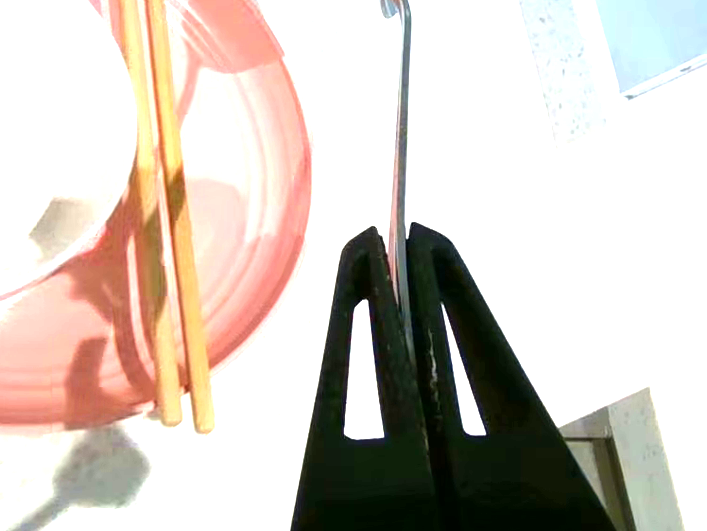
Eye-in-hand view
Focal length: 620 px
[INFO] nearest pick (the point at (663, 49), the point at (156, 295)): the point at (156, 295)
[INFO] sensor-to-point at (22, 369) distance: 20 centimetres
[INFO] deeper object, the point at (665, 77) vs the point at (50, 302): the point at (665, 77)
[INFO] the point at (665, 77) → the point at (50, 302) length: 34 centimetres
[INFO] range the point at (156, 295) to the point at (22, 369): 5 centimetres
